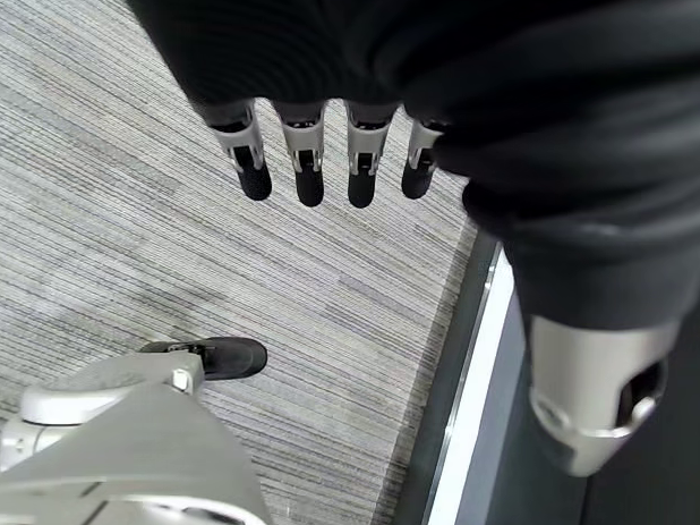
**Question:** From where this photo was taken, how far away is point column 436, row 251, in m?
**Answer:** Approximately 0.786 m

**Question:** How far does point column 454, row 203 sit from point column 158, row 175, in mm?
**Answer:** Approximately 600 mm

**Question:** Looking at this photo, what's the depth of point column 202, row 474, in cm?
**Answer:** Approximately 10.3 cm

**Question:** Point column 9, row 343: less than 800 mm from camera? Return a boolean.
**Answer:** True

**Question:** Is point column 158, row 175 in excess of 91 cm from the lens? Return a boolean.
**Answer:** False

